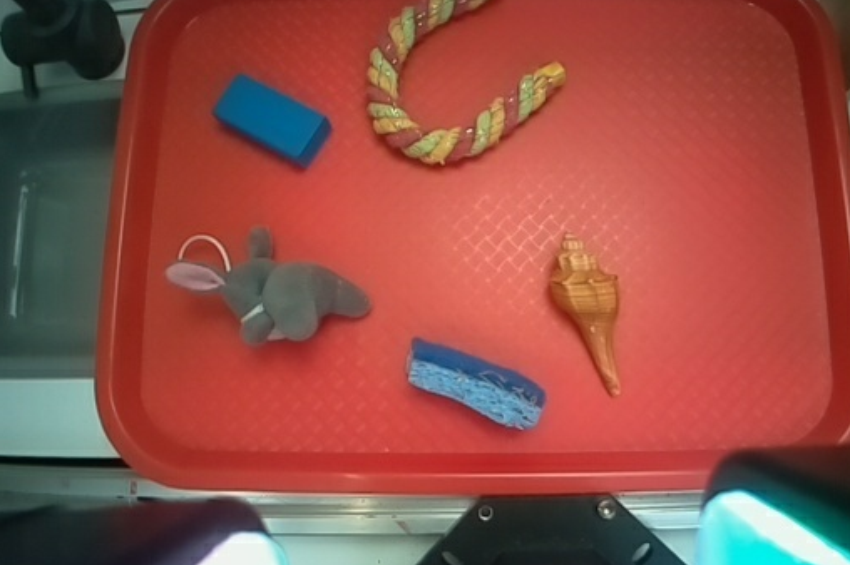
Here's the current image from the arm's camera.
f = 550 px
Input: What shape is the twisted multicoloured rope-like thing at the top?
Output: It curves round like a hook or a letter C.
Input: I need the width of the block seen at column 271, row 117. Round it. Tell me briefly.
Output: Approximately 3 cm.
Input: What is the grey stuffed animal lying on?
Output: a red tray
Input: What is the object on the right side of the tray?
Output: a spiral seashell
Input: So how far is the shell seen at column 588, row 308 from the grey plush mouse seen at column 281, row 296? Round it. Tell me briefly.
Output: 15 cm or so.
